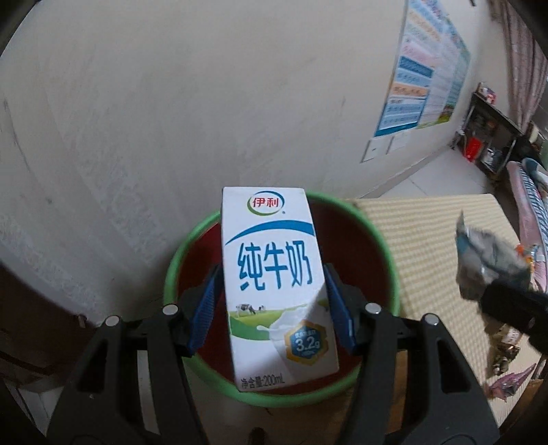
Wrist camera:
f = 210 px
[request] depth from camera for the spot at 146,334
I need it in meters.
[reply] The spot at 146,334 sits about 0.061 m away.
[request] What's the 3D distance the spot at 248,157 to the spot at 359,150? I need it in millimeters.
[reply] It comes to 383 mm.
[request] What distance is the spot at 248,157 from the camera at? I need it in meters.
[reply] It's about 0.385 m away.
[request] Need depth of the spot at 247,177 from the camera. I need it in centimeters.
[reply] It's about 41.9 cm away.
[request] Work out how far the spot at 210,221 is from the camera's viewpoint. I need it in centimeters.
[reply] 24.3 cm or so.
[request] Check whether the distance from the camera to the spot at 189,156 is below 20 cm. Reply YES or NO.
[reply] NO
